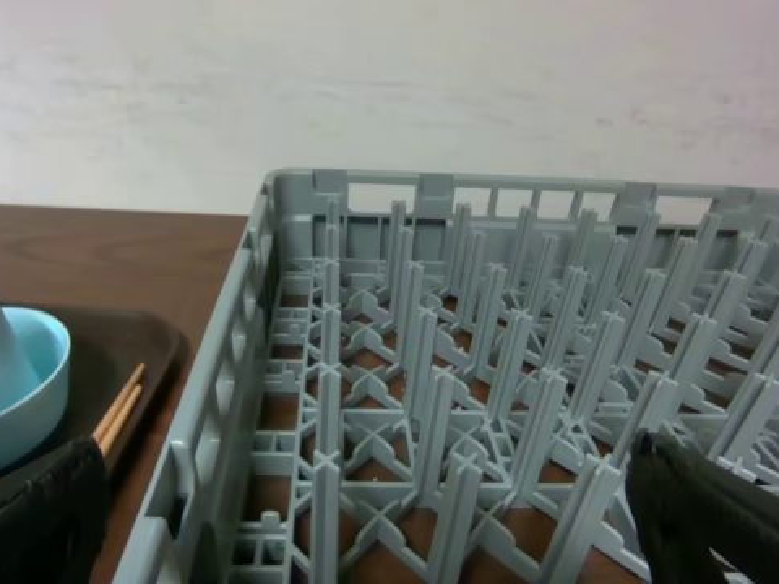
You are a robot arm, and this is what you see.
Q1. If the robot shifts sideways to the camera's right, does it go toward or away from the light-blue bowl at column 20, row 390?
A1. Away from

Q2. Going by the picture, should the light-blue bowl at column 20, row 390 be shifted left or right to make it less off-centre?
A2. Right

